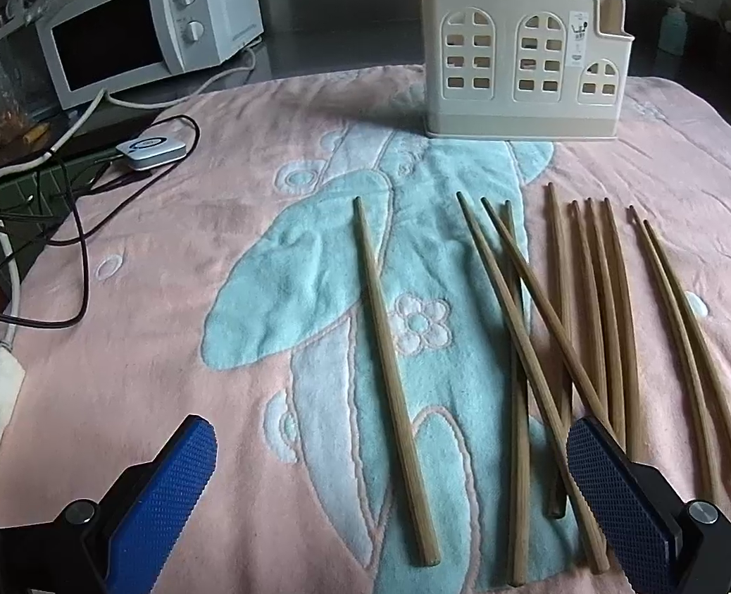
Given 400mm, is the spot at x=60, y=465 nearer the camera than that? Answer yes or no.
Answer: Yes.
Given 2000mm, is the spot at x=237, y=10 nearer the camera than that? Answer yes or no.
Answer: Yes.
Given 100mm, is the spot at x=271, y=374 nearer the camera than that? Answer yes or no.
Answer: No.
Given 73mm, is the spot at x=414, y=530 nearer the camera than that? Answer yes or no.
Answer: No.
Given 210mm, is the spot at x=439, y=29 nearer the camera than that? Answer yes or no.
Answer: No.
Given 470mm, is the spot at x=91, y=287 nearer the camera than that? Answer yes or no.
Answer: Yes.
